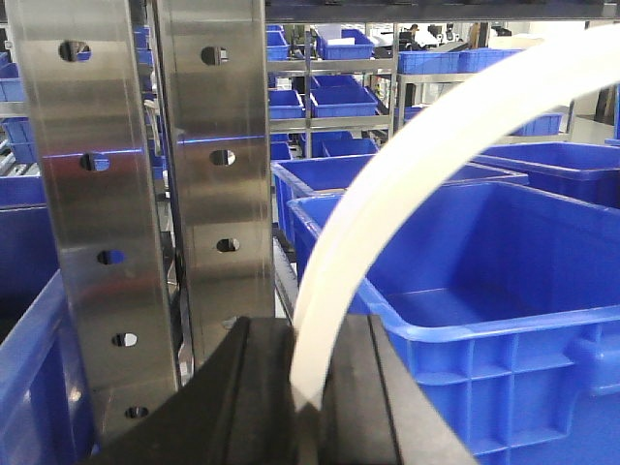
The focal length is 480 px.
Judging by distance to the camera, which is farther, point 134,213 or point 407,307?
point 407,307

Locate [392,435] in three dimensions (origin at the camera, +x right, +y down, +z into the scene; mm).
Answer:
(14, 34, 73)

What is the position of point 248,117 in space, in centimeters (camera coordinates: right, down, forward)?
(-2.5, -4.6, 22.9)

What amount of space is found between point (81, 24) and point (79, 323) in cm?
15.1

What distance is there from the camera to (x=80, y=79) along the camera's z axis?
211mm

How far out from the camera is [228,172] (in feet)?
0.811

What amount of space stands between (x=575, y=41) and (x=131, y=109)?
17.9cm

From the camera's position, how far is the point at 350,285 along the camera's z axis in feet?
0.302

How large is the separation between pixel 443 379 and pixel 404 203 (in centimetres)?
22.9

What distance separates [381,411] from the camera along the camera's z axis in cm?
7.9

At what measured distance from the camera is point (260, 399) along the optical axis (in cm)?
8.4

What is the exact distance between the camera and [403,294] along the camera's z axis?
2.302 feet

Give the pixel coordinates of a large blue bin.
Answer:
[505,321]

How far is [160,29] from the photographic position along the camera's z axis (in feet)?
0.694

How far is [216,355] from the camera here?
0.310ft

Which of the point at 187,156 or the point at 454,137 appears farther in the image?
the point at 187,156

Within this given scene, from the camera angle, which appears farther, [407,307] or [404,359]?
[407,307]

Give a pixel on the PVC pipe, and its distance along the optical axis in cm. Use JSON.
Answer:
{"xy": [407, 183], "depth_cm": 8.7}

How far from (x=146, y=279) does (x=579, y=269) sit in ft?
1.640
